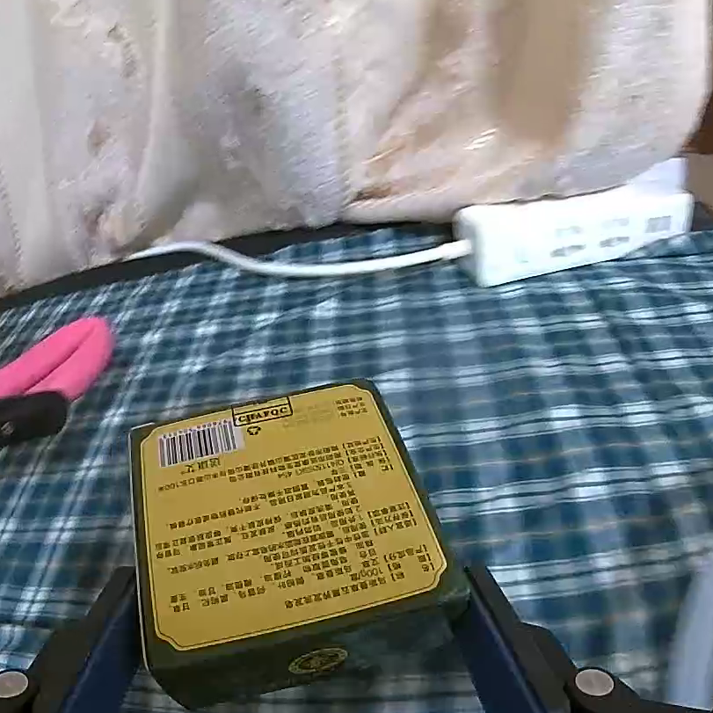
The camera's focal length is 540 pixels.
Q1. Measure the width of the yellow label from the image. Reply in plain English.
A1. About 5.8 cm.

